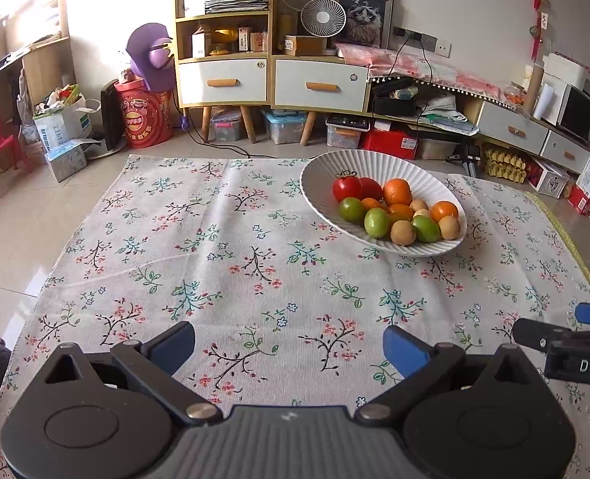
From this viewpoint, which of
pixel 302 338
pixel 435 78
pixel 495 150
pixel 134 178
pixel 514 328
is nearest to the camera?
pixel 514 328

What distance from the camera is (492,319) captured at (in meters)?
0.250

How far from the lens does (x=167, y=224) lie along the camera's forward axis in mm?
328

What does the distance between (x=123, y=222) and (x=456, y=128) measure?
1251mm

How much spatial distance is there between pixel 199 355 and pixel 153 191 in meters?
0.265

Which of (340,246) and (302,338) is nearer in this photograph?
(302,338)

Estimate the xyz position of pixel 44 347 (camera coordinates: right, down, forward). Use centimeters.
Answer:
(-25.0, 10.2, 19.7)

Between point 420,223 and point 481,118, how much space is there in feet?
3.784

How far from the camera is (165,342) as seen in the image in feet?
0.341

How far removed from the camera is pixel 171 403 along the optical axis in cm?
5.8

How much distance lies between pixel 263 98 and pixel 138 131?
0.609m

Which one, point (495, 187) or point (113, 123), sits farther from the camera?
point (113, 123)

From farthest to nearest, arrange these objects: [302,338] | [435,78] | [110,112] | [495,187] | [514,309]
[110,112]
[435,78]
[495,187]
[514,309]
[302,338]

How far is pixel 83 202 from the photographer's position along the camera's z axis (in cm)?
93.2

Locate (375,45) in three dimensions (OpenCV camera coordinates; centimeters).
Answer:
(37.5, -90.3, 110.7)

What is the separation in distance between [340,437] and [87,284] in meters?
0.316

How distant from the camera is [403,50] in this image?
1.087 metres

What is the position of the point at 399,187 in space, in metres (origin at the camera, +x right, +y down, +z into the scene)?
(0.129, -0.066, 0.343)

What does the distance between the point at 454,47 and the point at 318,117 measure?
826 mm

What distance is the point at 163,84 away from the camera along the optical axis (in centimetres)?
107.0

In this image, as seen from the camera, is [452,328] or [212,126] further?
[212,126]

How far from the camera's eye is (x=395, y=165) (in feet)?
1.322

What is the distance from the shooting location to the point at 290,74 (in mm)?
1011
